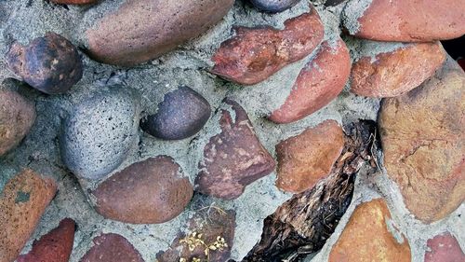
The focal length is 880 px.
<question>Could you tell me how long the oval stone near <178, 115> is in the real world in m? Digits only.</question>
<answer>0.11</answer>
<question>I need the actual distance from the dark brown rounded stone near <144, 192> to the oval stone near <178, 115>, not the on-screen one. Measure in m. Digits only.</question>
<answer>0.15</answer>
<question>how long is the thing, the rock near <267, 48>
Measure in m. Digits only.</question>
<answer>0.20</answer>
<question>Looking at the speckled gray stone near <100, 131>, how wide is it in m? Digits only.</question>
<answer>0.11</answer>
